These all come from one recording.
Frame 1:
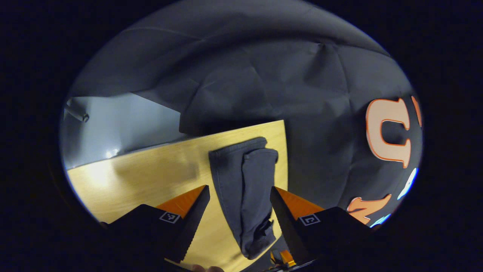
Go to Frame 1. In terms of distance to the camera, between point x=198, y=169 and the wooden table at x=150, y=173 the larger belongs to point x=198, y=169.
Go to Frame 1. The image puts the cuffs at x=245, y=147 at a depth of 30.2 centimeters.
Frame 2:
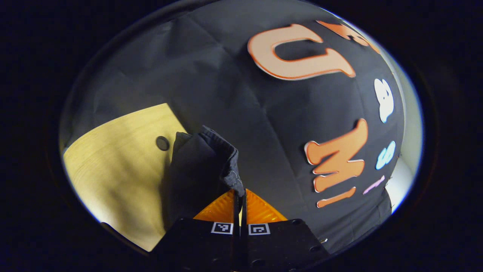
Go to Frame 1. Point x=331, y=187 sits 43.3 centimeters from the camera.
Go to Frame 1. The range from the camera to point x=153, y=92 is 54.8 centimeters.
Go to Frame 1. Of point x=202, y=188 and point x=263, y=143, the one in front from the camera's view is point x=202, y=188.
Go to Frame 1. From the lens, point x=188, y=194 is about 11.1 centimeters away.
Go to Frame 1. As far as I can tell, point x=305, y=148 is 54.0 centimeters from the camera.
